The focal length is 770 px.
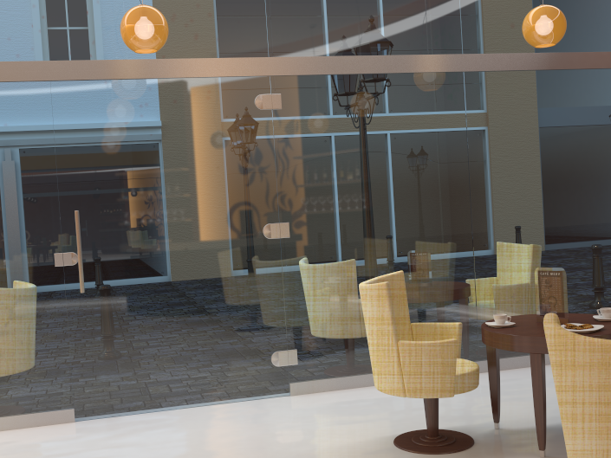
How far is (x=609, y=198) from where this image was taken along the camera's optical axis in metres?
6.78

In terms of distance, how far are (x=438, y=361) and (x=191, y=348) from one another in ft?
7.19

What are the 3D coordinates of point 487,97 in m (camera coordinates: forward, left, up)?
(6.46, -1.51, 1.09)

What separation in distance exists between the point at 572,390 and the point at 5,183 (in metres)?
4.22

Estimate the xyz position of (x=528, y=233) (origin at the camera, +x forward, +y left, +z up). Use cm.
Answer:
(657, -187, -4)

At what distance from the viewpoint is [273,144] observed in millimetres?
5959

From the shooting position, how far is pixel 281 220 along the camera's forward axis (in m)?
5.98

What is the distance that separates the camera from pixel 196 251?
5798 mm

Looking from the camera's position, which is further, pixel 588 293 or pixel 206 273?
pixel 588 293

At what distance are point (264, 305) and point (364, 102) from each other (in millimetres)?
1793

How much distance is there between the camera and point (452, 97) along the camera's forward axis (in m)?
6.37

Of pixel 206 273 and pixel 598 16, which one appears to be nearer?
pixel 206 273

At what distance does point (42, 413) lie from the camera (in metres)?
5.49

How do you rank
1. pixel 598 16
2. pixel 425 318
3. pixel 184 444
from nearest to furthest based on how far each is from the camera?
pixel 184 444
pixel 425 318
pixel 598 16

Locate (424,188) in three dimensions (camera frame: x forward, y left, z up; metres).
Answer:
(6.31, -0.96, 0.33)

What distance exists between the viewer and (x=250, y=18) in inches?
232

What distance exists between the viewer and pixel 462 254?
6.41m

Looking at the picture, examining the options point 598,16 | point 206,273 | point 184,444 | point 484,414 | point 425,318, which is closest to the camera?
point 184,444

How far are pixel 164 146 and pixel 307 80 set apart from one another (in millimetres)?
1241

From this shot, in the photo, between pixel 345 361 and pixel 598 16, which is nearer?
pixel 345 361

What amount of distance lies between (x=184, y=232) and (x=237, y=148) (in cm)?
77

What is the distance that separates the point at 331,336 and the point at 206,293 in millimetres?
1059
